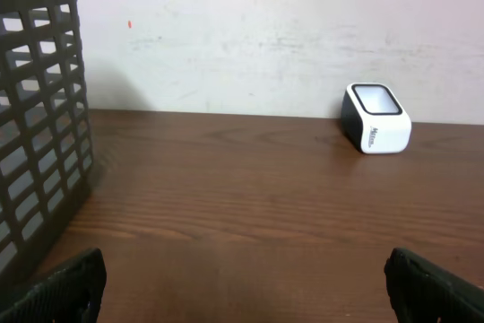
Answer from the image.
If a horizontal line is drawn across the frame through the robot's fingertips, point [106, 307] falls below it.
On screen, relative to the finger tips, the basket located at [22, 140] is higher.
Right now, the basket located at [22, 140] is 224 mm from the gripper tips.
